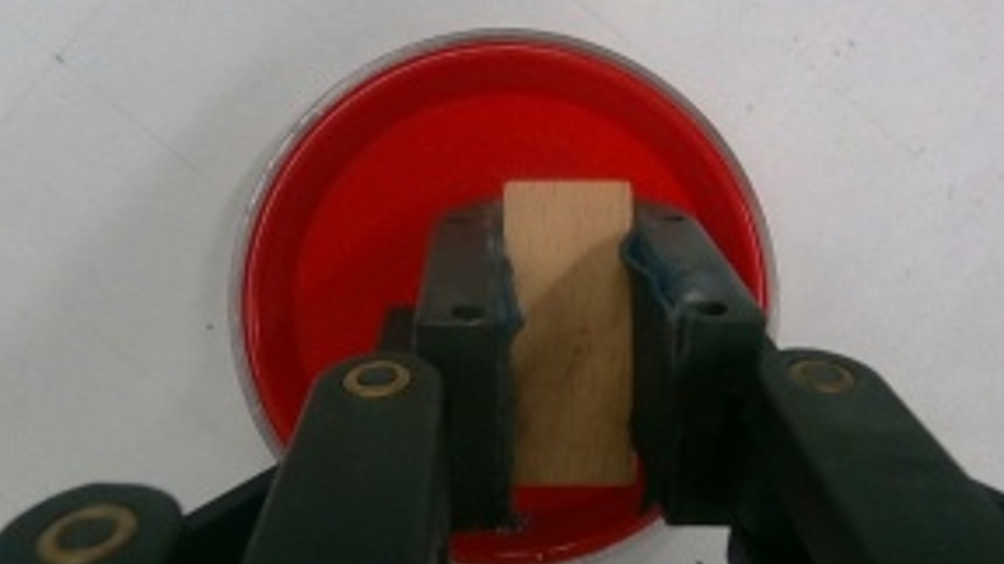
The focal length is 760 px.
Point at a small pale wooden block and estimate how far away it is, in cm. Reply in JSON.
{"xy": [564, 218], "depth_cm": 9.6}
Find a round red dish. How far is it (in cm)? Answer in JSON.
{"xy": [484, 110], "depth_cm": 11.0}
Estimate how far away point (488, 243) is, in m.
0.09
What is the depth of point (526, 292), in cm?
9.6
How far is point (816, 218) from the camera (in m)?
0.12
